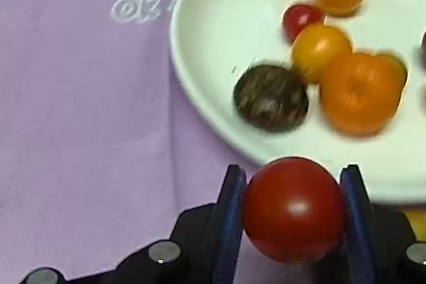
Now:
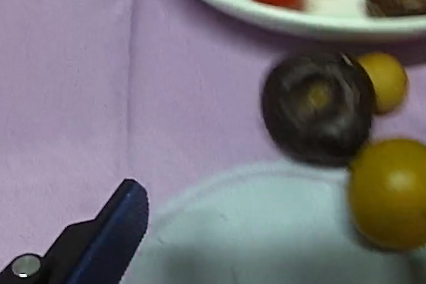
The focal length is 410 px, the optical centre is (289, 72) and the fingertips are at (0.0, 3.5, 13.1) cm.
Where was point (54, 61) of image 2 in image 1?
[94, 194]
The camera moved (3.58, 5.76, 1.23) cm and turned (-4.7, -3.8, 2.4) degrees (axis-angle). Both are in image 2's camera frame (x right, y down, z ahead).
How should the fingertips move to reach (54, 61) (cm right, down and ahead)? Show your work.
Same point in image 1: (94, 194)
Lens distortion: too large to triangulate
Depth: about 19.1 cm
Right of the camera: about -12.4 cm
Down from the camera: about -0.6 cm
Offset = (right, down, depth) - fingertips = (-12.4, -0.6, 19.1) - (0.0, 3.5, 13.1) = (-12.4, -4.1, 6.0) cm
If I closed now, would that point be between the fingertips? no
